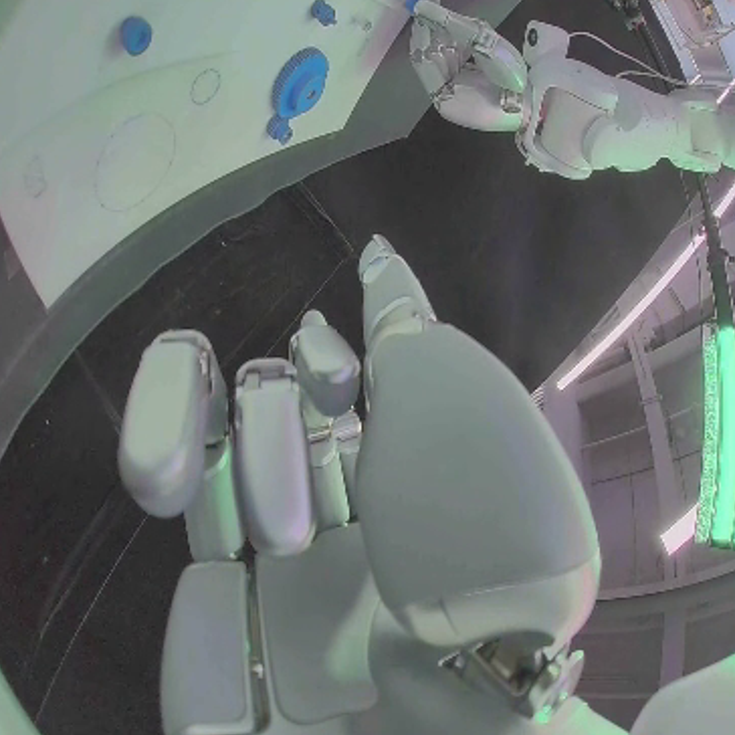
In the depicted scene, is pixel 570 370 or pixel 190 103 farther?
pixel 570 370

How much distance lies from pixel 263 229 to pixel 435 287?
0.647 meters

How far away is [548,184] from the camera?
766 millimetres

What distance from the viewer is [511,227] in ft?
2.871

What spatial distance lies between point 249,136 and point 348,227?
2.489 feet

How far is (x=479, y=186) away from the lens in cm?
81.7

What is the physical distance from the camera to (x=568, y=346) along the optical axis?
107.9 cm

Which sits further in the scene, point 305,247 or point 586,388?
point 586,388

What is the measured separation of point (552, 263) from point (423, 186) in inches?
23.28

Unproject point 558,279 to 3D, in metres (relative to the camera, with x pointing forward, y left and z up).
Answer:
(0.943, -0.798, 0.296)

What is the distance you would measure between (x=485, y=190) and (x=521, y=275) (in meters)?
0.327

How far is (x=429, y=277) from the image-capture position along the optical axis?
100.5cm

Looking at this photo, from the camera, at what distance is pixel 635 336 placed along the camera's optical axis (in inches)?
76.68

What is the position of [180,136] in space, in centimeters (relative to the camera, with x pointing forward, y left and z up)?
(14.6, 14.0, 13.1)

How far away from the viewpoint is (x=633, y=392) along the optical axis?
6.545 ft

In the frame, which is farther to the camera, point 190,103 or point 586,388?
point 586,388

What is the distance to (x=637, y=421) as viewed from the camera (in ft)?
6.068

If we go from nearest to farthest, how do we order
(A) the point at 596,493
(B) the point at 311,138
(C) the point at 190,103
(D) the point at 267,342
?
1. (C) the point at 190,103
2. (B) the point at 311,138
3. (D) the point at 267,342
4. (A) the point at 596,493

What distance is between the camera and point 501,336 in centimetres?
110.6

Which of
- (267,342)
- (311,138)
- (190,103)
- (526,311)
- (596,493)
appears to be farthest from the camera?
(596,493)

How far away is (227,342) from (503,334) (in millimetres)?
1065

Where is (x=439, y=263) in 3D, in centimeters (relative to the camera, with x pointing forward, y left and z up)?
(97.7, -26.8, 31.6)

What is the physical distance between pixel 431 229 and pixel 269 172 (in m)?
0.743
